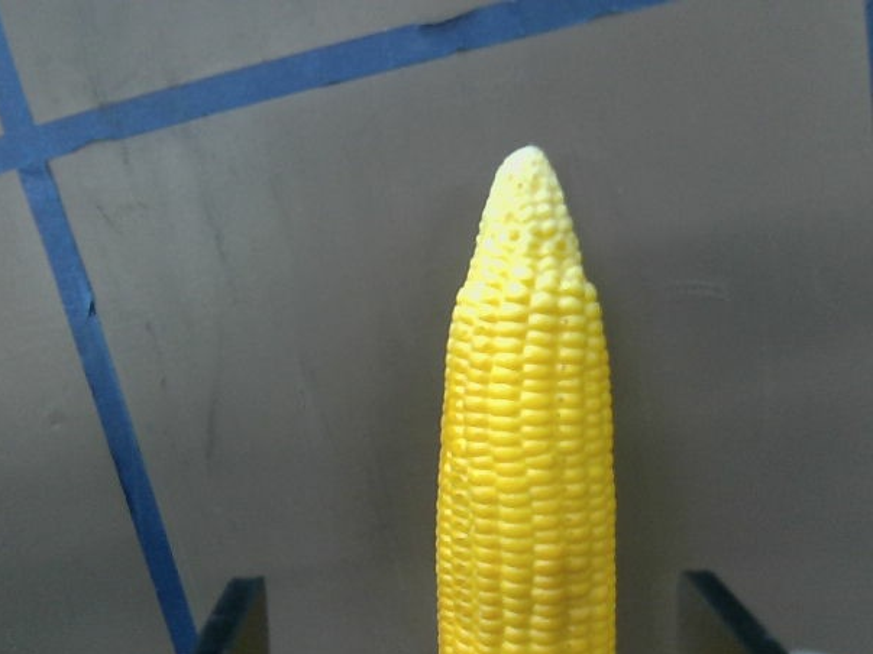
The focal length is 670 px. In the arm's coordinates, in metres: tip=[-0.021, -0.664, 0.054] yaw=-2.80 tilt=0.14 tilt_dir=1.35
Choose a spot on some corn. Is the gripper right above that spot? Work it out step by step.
Corn: at (527, 495)
Spot straight below the gripper: (465, 565)
Offset right in the picture ≈ 0.014 m
Offset up in the picture ≈ 0.022 m
Picture right, in the arm's axes = (cos(yaw), sin(yaw)) = (cos(-2.80), sin(-2.80)) = (-0.942, -0.335)
Picture up, in the arm's axes = (-sin(yaw), cos(yaw)) = (0.335, -0.942)
Move = offset right × picture right + offset up × picture up = 0.014 × (-0.942, -0.335) + 0.022 × (0.335, -0.942) = (-0.006, -0.025) m
Target = tip + move = (-0.021, -0.664) + (-0.006, -0.025) = (-0.027, -0.689) m
Distance to move = √((-0.006)² + (-0.025)²) = 0.026 m
Lined up (within 0.02 m)? 0.026 ≥ 0.02, so no
